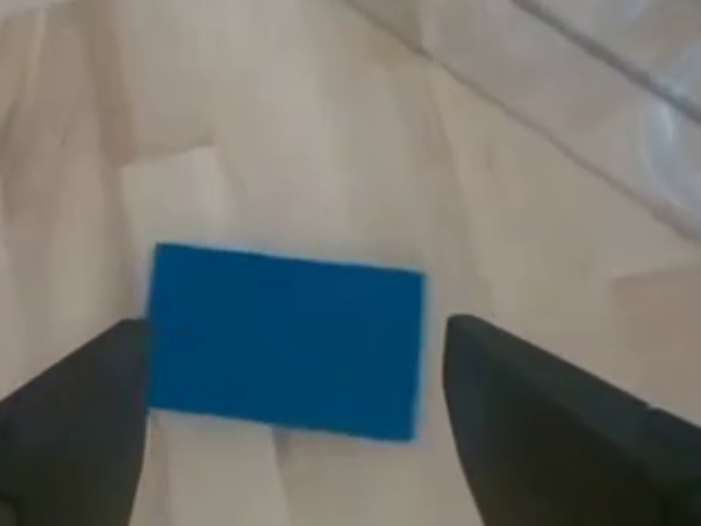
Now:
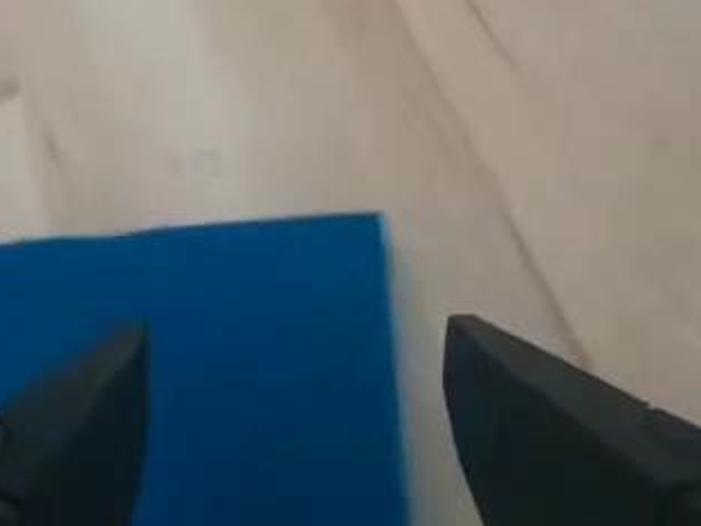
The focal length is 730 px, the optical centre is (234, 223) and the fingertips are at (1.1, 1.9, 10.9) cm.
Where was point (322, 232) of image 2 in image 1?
[394, 280]
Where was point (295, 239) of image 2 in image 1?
[380, 282]
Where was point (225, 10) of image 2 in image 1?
[348, 122]
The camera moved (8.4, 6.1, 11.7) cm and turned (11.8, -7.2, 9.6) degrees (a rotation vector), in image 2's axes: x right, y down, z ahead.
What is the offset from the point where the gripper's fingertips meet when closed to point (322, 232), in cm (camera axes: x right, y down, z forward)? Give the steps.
Same point in image 1: (394, 280)
Lens distortion: small
Without the rotation = (394, 280) rotated by (-11.8, 7.2, -9.6) degrees = (522, 402)
Shift in x = 522 - 322 = 200 px
Pixels from centre = 522 - 234 = 288 px
Depth = (focal length * move right - pixels from centre * move ahead) / shift = (730 * 8.4 - 288 * 11.7) / 200 = (6132 - 3369.6) / 200 = 2762.4 / 200 = 13.8 cm
Right of the camera = (x - centre x) * depth / focal length = (322 - 234) * 13.8 / 730 = 1.7 cm
Down from the camera = (y - centre y) * depth / focal length = (232 - 223) * 13.8 / 730 = 0.2 cm
From the fingertips = (right, down, depth) - fingertips = (1.7, 0.2, 13.8) - (1.1, 1.9, 10.9) = (0.6, -1.7, 2.9) cm
Is that point where the fingertips would close? no
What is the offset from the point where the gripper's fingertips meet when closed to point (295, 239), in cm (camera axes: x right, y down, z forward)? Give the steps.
Same point in image 1: (380, 282)
Lens distortion: small
Without the rotation = (380, 282) rotated by (-11.8, 7.2, -9.6) degrees = (507, 407)
Shift in x = 507 - 295 = 212 px
Pixels from centre = 507 - 234 = 273 px
Depth = (focal length * move right - pixels from centre * move ahead) / shift = (730 * 8.4 - 273 * 11.7) / 212 = (6132 - 3194.1) / 212 = 2937.9 / 212 = 13.9 cm
Right of the camera = (x - centre x) * depth / focal length = (295 - 234) * 13.9 / 730 = 1.2 cm
Down from the camera = (y - centre y) * depth / focal length = (239 - 223) * 13.9 / 730 = 0.3 cm
From the fingertips = (right, down, depth) - fingertips = (1.2, 0.3, 13.9) - (1.1, 1.9, 10.9) = (0.1, -1.6, 3.0) cm
Is that point where the fingertips would close? no
